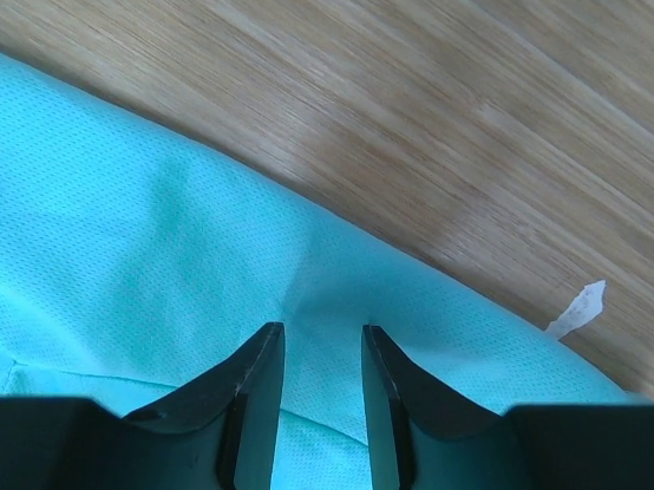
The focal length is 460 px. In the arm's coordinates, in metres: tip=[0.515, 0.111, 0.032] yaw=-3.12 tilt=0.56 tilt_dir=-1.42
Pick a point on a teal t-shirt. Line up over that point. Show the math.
Teal t-shirt: pixel (126, 245)
Where the gripper would land: (322, 325)
Error right in the image ≈ -0.061 m
Error up in the image ≈ 0.027 m
Image right, in the arm's axes = (cos(yaw), sin(yaw)) = (cos(-3.12), sin(-3.12)) = (-1.000, -0.022)
Image up, in the arm's axes = (-sin(yaw), cos(yaw)) = (0.022, -1.000)
Move = error right × image right + error up × image up = -0.061 × (-1.000, -0.022) + 0.027 × (0.022, -1.000) = (0.062, -0.026) m
New position = tip + move = (0.515, 0.111) + (0.062, -0.026) = (0.577, 0.085) m
Length of the move = √(0.062² + (-0.026)²) = 0.067 m
Lined up to begin with (within 0.02 m)? 0.067 ≥ 0.02, so no
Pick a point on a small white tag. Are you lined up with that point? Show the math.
Small white tag: pixel (574, 309)
Where the gripper would land: (322, 325)
Error right in the image ≈ 0.084 m
Error up in the image ≈ 0.006 m
Image right, in the arm's axes = (cos(yaw), sin(yaw)) = (cos(-3.12), sin(-3.12)) = (-1.000, -0.022)
Image up, in the arm's axes = (-sin(yaw), cos(yaw)) = (0.022, -1.000)
Move = error right × image right + error up × image up = 0.084 × (-1.000, -0.022) + 0.006 × (0.022, -1.000) = (-0.084, -0.008) m
New position = tip + move = (0.515, 0.111) + (-0.084, -0.008) = (0.431, 0.103) m
Length of the move = √((-0.084)² + (-0.008)²) = 0.084 m
Lined up (within 0.02 m)? 0.084 ≥ 0.02, so no
